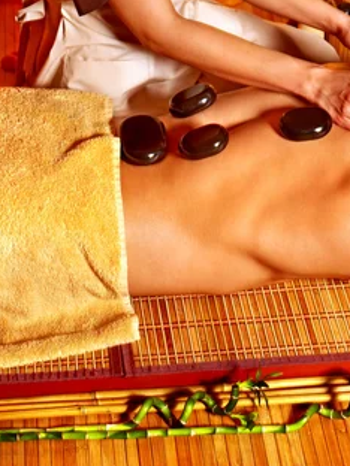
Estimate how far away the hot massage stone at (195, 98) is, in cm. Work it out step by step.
Opposite edges: (169, 111), (214, 90)
Actual size ≈ 11.0 cm
Size in pixels = √((214 - 169)² + (111 - 90)²) = 50 px
Focal length ≈ 1360 px
Depth = focal length · actual size / size in pixels = 1360 · 11.0 / 50 = 299.2 cm
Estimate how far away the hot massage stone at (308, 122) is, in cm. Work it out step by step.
Opposite edges: (278, 127), (332, 122)
Actual size ≈ 11.3 cm
Size in pixels = √((332 - 278)² + (127 - 122)²) = 54 px
Depth = focal length · actual size / size in pixels = 1360 · 11.3 / 54 = 284.6 cm
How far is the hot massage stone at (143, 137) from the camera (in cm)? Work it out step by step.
Opposite edges: (143, 114), (143, 166)
Actual size ≈ 10.9 cm
Size in pixels = 166 - 114 = 52 px
Depth = focal length · actual size / size in pixels = 1360 · 10.9 / 52 = 285.1 cm
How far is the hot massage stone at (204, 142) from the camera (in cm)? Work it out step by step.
Opposite edges: (178, 150), (228, 133)
Actual size ≈ 11.1 cm
Size in pixels = √((228 - 178)² + (150 - 133)²) = 53 px
Depth = focal length · actual size / size in pixels = 1360 · 11.1 / 53 = 284.8 cm
